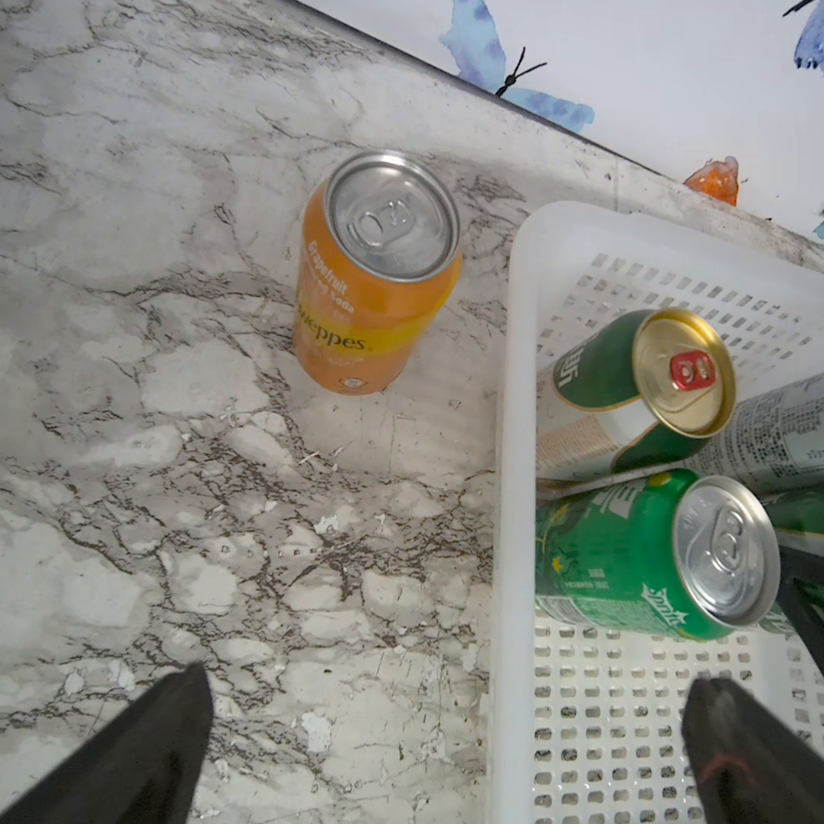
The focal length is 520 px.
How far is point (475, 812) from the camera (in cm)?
25.4
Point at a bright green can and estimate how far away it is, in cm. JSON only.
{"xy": [655, 550], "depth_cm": 19.5}
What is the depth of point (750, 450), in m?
0.281
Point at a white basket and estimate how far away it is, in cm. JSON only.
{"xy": [589, 767], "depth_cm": 27.5}
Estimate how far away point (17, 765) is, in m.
0.205
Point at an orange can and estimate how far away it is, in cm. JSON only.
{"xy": [380, 231], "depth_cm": 19.4}
